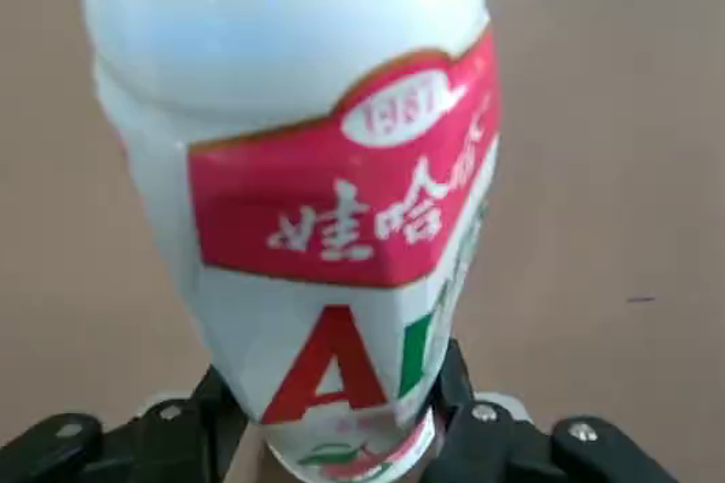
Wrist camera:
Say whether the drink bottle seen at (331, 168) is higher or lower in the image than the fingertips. higher
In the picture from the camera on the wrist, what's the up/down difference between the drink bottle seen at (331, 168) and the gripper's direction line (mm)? 65 mm up
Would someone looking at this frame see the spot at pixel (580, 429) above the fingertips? no
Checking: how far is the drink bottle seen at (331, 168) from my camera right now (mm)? ~59 mm
